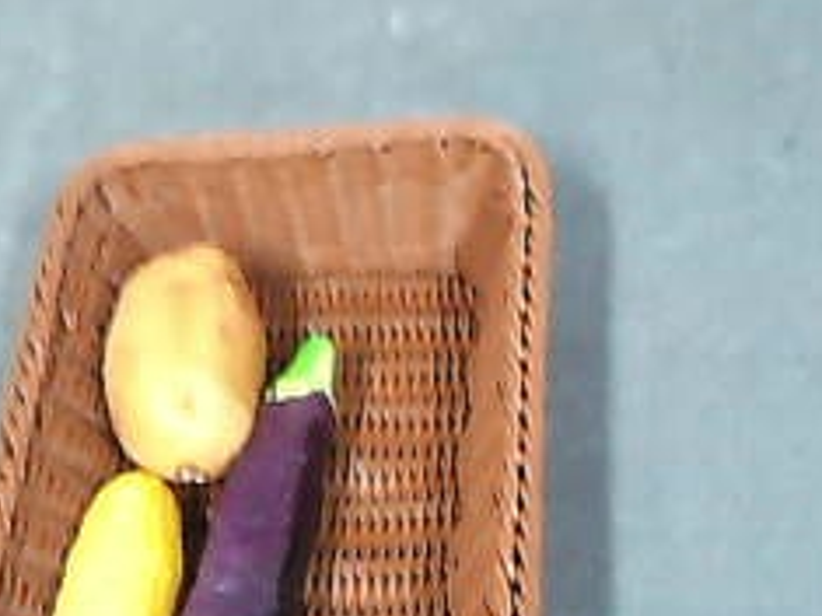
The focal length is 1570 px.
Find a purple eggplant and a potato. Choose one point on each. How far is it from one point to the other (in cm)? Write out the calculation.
Purple eggplant: at (250, 575), depth ≈ 51.8 cm
Potato: at (187, 348), depth ≈ 55.1 cm
Offset in the image plane ≈ 7.9 cm
Depth offset = 55.1 − 51.8 = 3.3 cm
Distance = √(offset in the image plane² + depth offset²) = √(7.9² + 3.3²) = 8.6 cm
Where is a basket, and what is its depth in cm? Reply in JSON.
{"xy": [397, 239], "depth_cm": 62.1}
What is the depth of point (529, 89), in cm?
68.8
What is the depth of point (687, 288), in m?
0.615
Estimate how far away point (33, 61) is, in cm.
75.3
